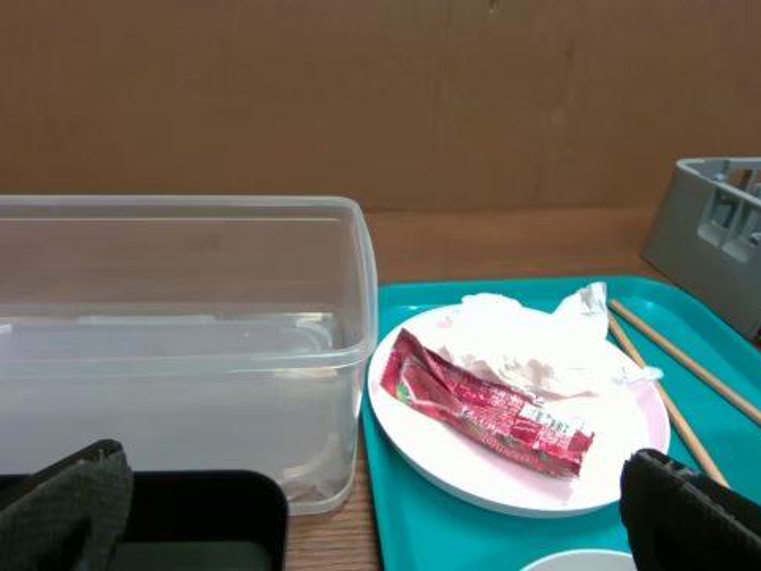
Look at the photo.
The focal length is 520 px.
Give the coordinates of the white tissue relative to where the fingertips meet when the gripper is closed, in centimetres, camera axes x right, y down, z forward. [11.6, 1.2, 26.8]
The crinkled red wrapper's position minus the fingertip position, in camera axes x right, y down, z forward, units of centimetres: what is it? [9.7, 5.6, 20.8]
